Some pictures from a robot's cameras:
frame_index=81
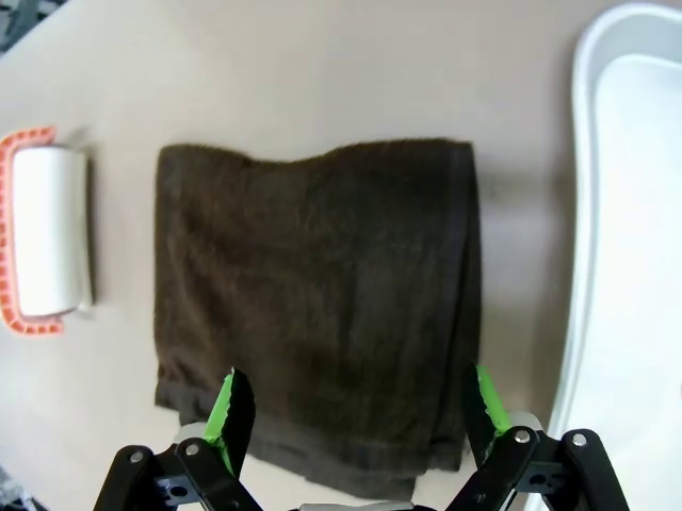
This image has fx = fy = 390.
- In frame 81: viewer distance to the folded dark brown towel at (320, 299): 17.8 centimeters
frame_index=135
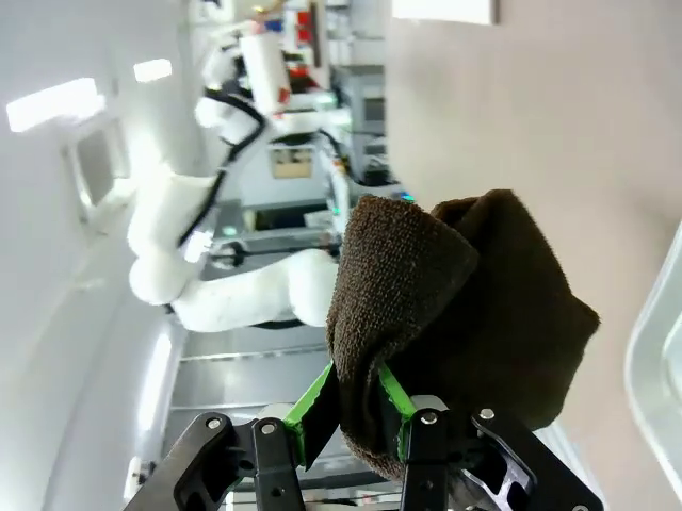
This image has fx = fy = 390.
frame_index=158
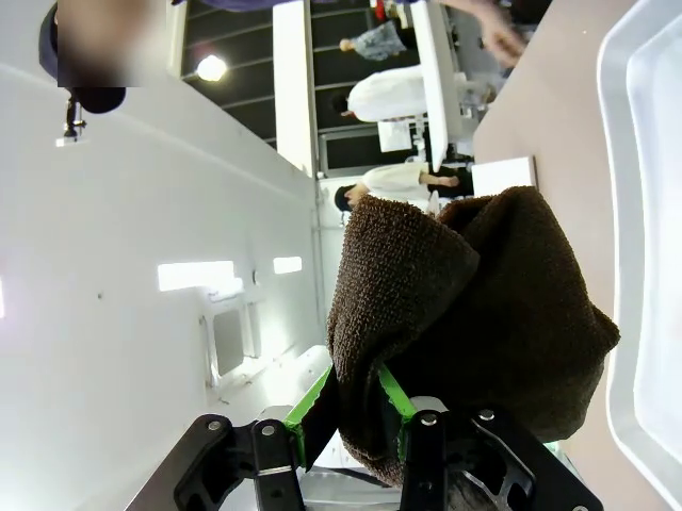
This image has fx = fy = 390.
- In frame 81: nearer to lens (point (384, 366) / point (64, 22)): Point (384, 366)
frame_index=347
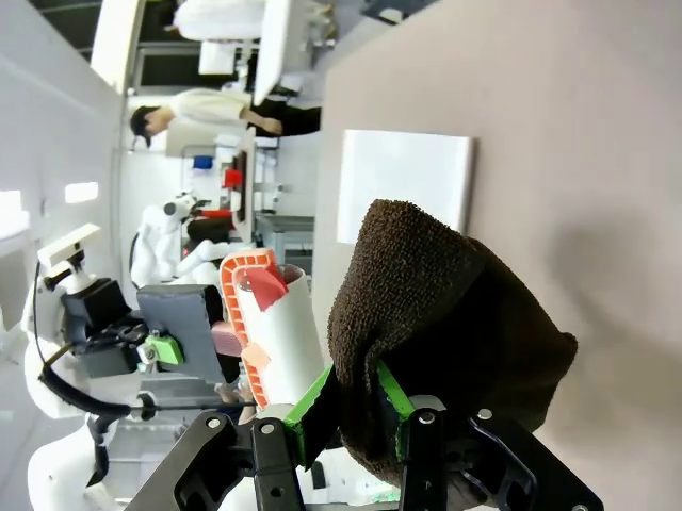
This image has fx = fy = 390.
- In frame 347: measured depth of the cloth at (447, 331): 15.3 centimeters
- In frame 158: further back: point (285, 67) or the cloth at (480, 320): Point (285, 67)
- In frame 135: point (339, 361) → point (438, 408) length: 4.1 centimeters
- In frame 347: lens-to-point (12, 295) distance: 203.3 centimeters
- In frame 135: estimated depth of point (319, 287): 74.4 centimeters
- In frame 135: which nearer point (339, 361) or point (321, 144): Point (339, 361)
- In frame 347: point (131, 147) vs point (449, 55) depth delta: 458.2 centimeters
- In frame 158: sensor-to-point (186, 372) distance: 244.3 centimeters
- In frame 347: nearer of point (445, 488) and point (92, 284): Point (445, 488)
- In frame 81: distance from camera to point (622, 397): 14.3 centimeters
